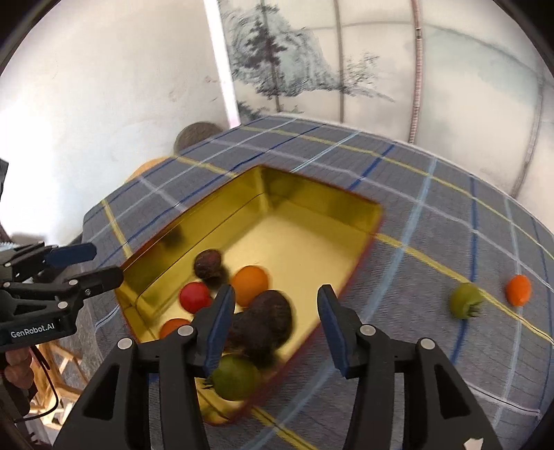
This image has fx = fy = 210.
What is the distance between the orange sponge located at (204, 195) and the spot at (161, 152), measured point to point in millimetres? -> I don't see an orange sponge.
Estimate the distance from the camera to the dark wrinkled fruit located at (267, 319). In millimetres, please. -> 148 mm or so.
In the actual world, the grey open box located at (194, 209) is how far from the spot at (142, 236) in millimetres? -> No grey open box in view, so I can't say.
